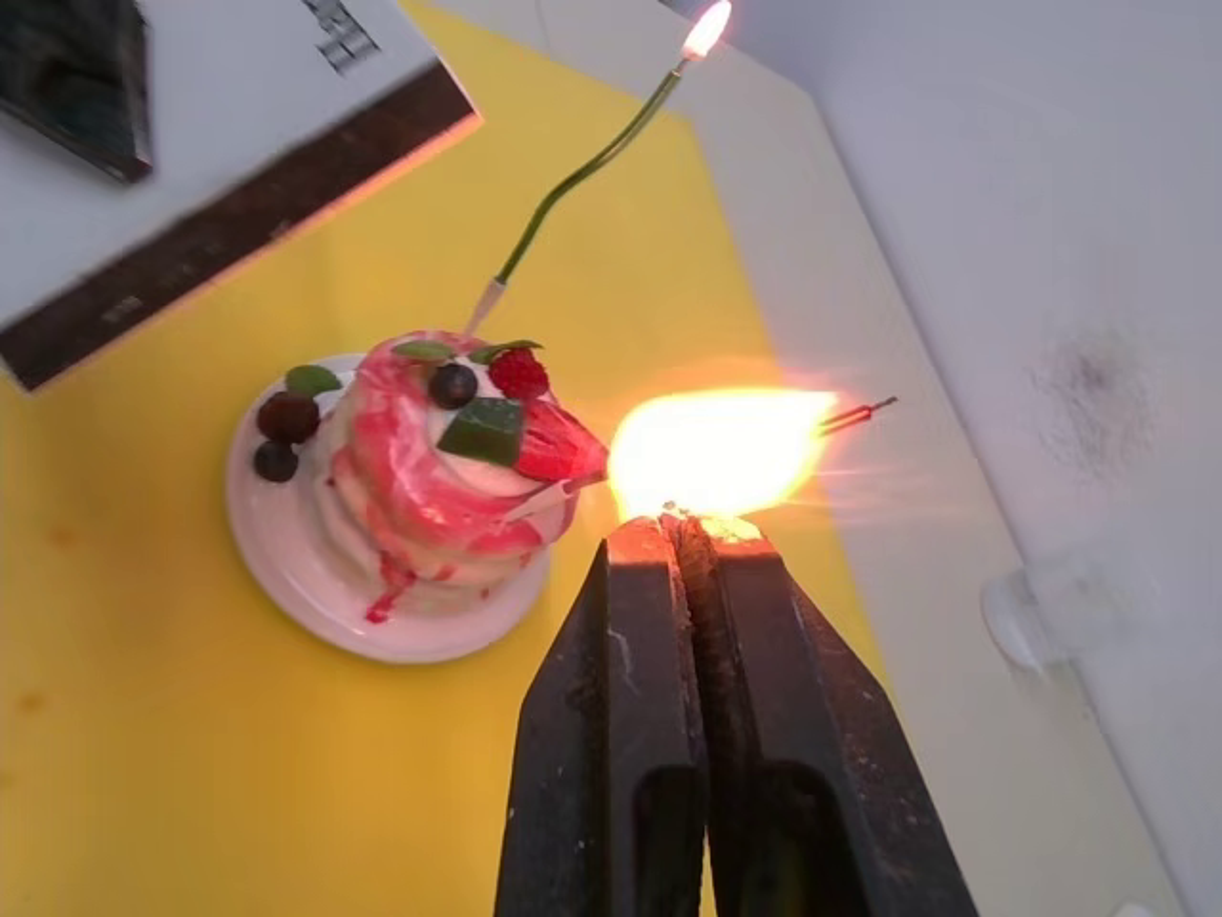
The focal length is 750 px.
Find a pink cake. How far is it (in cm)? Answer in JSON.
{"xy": [430, 463], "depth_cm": 22.1}
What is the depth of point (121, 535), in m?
0.23
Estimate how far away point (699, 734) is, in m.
0.06
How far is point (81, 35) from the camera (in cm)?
13.0
